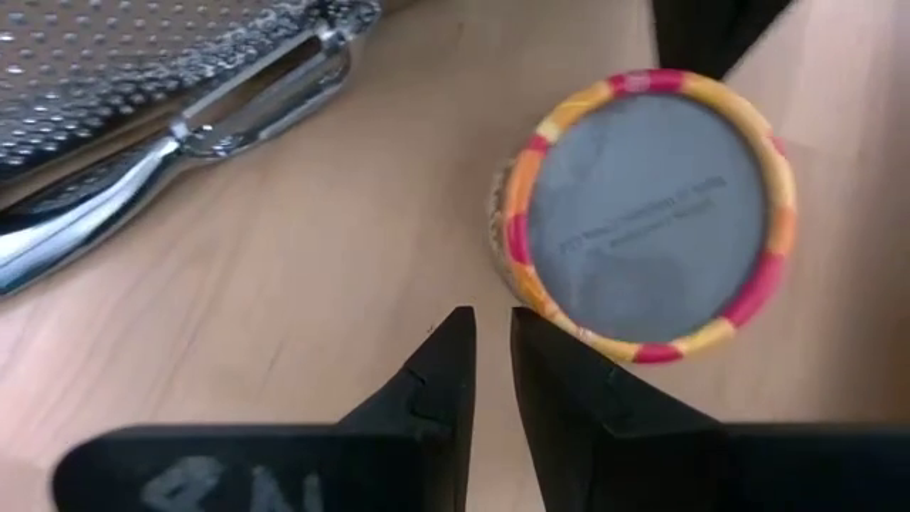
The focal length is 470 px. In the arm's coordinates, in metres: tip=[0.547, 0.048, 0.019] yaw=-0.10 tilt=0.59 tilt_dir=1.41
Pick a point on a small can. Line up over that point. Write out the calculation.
Small can: pixel (643, 212)
Spot straight below the gripper: (487, 339)
Offset right in the image ~ 0.029 m
Offset up in the image ~ 0.025 m
Image right, in the arm's axes = (cos(yaw), sin(yaw)) = (cos(-0.10), sin(-0.10)) = (0.995, -0.100)
Image up, in the arm's axes = (-sin(yaw), cos(yaw)) = (0.100, 0.995)
Move = offset right * image right + offset up * image up = 0.029 * (0.995, -0.100) + 0.025 * (0.100, 0.995) = (0.031, 0.022) m
Goal = tip + move = (0.547, 0.048) + (0.031, 0.022) = (0.578, 0.070) m
Length of the move = sqrt(0.031**2 + 0.022**2) = 0.038 m
Lined up before the move (within 0.02 m)? 0.038 >= 0.02, so no
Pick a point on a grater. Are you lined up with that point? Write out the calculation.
Grater: pixel (204, 73)
Spot straight below the gripper: (487, 339)
Offset right in the image ~ -0.079 m
Offset up in the image ~ 0.069 m
Image right, in the arm's axes = (cos(yaw), sin(yaw)) = (cos(-0.10), sin(-0.10)) = (0.995, -0.100)
Image up, in the arm's axes = (-sin(yaw), cos(yaw)) = (0.100, 0.995)
Move = offset right * image right + offset up * image up = -0.079 * (0.995, -0.100) + 0.069 * (0.100, 0.995) = (-0.072, 0.077) m
Goal = tip + move = (0.547, 0.048) + (-0.072, 0.077) = (0.475, 0.125) m
Length of the move = sqrt((-0.072)**2 + 0.077**2) = 0.105 m
Lined up (within 0.02 m)? 0.105 >= 0.02, so no
